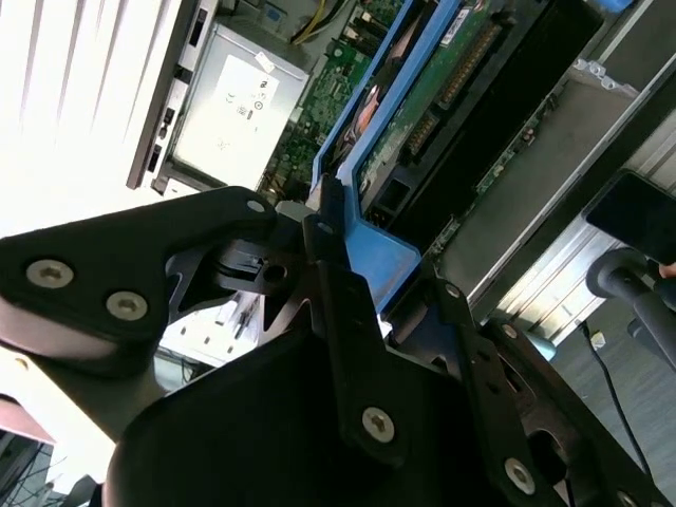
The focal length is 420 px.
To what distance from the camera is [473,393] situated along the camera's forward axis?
0.272ft

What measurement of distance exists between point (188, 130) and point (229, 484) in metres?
0.340

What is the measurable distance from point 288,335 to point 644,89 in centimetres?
36.8

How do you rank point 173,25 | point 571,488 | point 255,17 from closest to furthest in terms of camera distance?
point 571,488
point 173,25
point 255,17

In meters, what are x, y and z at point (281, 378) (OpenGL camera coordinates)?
(-0.010, -0.022, -0.072)

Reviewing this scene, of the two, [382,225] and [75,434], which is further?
[382,225]

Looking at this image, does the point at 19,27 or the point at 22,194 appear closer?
the point at 19,27

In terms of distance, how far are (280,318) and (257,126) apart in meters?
0.278

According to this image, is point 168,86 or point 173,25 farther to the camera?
point 168,86

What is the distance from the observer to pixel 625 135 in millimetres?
329

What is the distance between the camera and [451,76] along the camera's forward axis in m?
0.122

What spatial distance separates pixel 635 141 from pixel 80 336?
398 mm

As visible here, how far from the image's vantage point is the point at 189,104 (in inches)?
13.29

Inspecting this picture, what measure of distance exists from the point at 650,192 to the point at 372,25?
401 mm

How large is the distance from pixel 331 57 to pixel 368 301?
0.419 meters

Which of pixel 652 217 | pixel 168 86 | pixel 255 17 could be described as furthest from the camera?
pixel 652 217

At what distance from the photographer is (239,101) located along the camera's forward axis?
33.7 centimetres

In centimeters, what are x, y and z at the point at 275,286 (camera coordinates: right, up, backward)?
(-1.6, -0.9, -10.8)

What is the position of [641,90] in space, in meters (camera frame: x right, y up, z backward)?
(0.238, 0.125, -0.322)

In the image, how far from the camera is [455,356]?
9.5 cm

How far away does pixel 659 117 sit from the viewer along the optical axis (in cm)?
32.0

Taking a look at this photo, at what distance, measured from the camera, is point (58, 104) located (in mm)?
492

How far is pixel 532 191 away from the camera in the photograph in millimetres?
409
